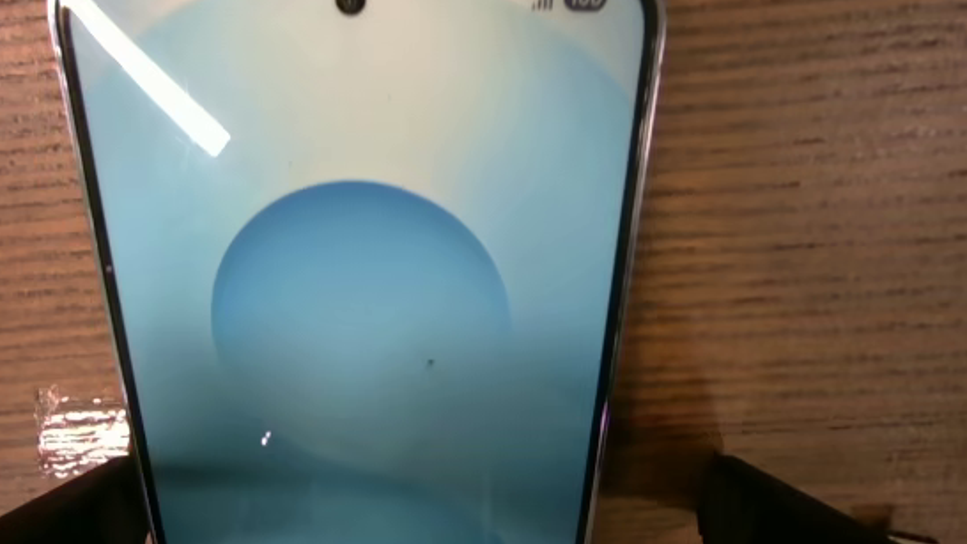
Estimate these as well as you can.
Operator: Gripper-to-phone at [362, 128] alignment offset, please. Answer in centimeters. Roughly is fine. Spell it out.
Robot: one centimetre to the left, six centimetres up
